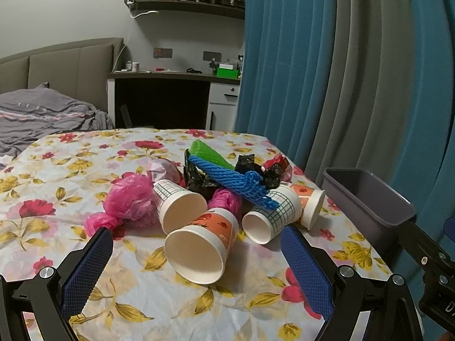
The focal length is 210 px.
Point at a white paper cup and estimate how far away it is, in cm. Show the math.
Location: (196, 250)
Opposite edges: (171, 232), (228, 252)
Size in the image = √((228 − 171)² + (252 − 232)²) = 60 px
Physical size ≈ 6.2 cm
Depth = focal length × physical size / size in the image = 210 × 6.2 / 60 = 21.7 cm
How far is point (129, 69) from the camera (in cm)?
150.2
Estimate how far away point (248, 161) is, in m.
0.325
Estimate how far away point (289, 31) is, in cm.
73.6
